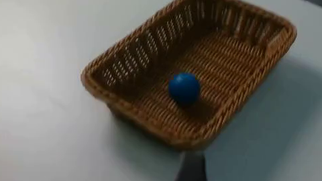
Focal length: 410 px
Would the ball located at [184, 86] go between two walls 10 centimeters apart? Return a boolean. True
